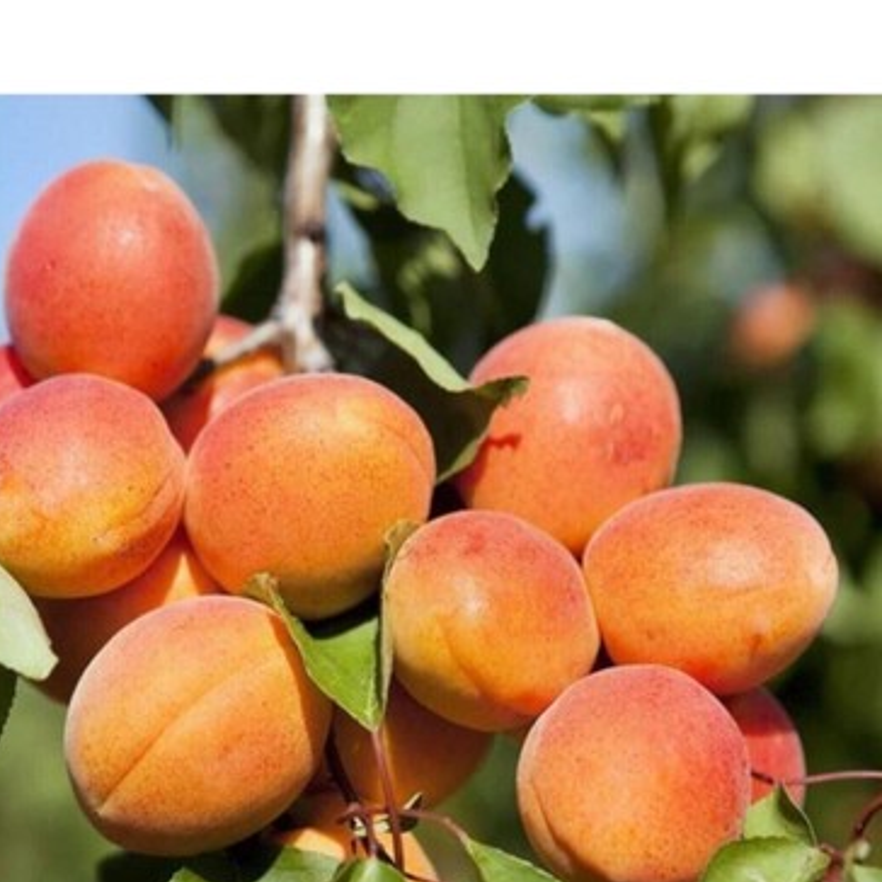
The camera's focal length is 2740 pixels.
Q1. Do you know how wide the red blushed apricot at (195, 728) is?
A1. I'd put it at 0.05 metres.

Q2. Along the viewing direction, how far away is the red blushed apricot at (195, 728)?
A2. The red blushed apricot at (195, 728) sits about 0.51 metres away.

Q3. At what distance from the camera does the cluster of apricot at (318, 512) appear?
A3. Depth: 0.53 metres.

